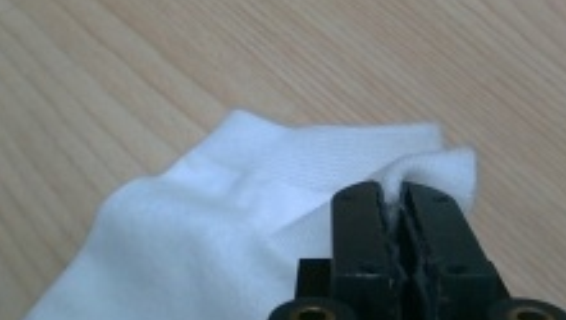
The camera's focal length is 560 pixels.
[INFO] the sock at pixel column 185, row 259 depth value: 0.121 m.
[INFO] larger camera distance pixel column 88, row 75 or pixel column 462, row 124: Pixel column 88, row 75.
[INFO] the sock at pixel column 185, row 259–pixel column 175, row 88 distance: 0.075 m.
